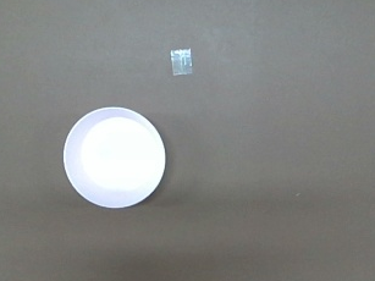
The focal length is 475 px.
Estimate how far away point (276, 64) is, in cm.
57.6
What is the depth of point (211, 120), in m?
0.588
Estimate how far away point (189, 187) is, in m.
0.602
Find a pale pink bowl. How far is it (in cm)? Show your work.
Pixel: (114, 156)
Endpoints: (78, 121), (151, 194)
Size in pixels = sqrt((151 - 78)^2 + (194 - 121)^2) = 103 px
True size ≈ 12.6 cm
Depth = focal length * true size / size in pixels = 475 * 12.6 / 103 = 58.1 cm
